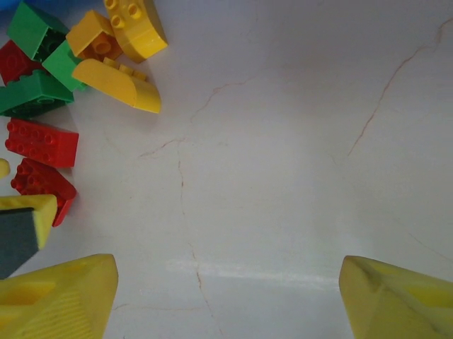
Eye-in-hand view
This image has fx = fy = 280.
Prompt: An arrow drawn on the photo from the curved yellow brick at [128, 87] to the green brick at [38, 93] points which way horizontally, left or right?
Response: left

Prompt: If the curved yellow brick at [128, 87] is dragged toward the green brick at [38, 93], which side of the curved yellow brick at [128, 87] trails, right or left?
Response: right

